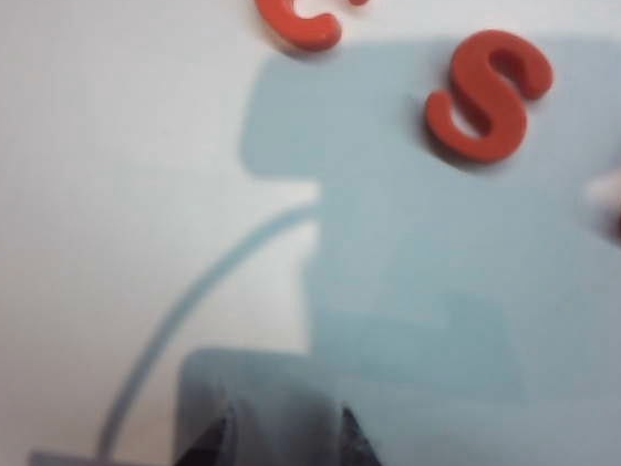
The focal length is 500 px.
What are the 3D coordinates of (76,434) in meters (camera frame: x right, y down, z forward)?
(-0.055, 0.047, 0.123)

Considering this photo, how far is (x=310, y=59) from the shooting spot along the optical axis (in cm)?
10.3

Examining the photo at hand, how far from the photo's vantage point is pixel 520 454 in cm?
9.9

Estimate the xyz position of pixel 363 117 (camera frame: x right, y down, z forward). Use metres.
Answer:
(0.011, -0.023, 0.101)

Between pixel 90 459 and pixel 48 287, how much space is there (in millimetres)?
42

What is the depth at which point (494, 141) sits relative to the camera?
0.093 m

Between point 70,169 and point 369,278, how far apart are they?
0.073 metres

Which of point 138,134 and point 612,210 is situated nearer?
point 612,210

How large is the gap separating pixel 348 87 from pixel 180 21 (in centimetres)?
4.0

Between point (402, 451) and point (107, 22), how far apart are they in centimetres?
11.2

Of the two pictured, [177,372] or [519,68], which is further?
[177,372]

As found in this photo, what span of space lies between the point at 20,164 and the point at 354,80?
81 millimetres

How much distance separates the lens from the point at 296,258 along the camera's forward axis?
0.351 ft

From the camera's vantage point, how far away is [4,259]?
125mm

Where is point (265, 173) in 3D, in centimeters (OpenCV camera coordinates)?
(-1.0, -1.3, 10.7)

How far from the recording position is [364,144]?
102mm

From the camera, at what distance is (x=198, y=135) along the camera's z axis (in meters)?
0.110

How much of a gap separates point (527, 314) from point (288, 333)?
49 mm

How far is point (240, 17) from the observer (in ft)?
0.347

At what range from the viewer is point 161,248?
114 mm
